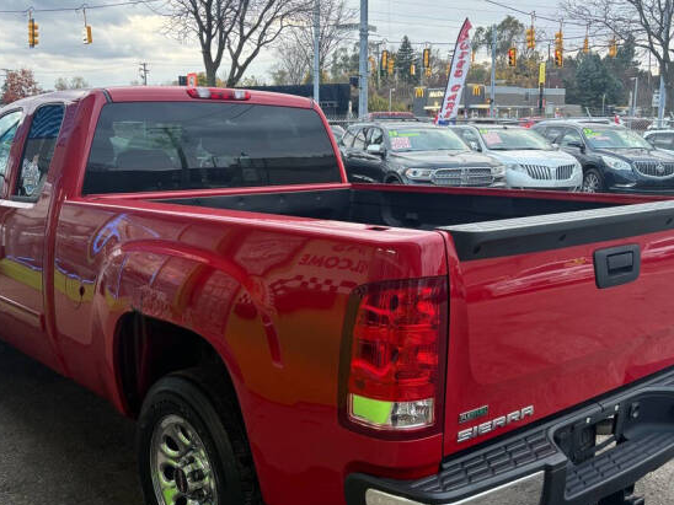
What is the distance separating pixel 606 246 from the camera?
8.25ft

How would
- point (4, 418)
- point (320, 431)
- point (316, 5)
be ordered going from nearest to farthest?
point (320, 431) < point (4, 418) < point (316, 5)

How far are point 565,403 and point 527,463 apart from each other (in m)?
0.39

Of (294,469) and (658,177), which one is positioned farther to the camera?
(658,177)

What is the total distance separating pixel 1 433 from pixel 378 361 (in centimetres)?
304

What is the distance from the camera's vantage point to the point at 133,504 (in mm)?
3421

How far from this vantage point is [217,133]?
402cm

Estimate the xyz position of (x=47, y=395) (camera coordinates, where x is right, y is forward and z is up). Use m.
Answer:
(-1.92, 4.81, -0.94)

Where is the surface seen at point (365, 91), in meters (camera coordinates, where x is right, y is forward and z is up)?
(1.01, 26.30, 5.69)

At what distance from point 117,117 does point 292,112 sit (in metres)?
1.15

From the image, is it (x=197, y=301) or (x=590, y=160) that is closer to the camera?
(x=197, y=301)

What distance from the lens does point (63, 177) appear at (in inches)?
139

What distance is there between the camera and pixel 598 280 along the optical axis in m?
2.49

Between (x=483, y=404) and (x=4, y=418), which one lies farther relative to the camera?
(x=4, y=418)

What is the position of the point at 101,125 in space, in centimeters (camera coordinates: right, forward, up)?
(-116, 362, 63)

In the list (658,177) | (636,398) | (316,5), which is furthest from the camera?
(316,5)

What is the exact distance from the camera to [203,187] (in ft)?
12.9

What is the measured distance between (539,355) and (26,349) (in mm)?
2975

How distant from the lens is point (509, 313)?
2.22 meters

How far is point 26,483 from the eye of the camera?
141 inches

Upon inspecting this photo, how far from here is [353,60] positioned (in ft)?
263

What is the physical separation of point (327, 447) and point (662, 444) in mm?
1347

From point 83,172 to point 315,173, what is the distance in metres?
1.46
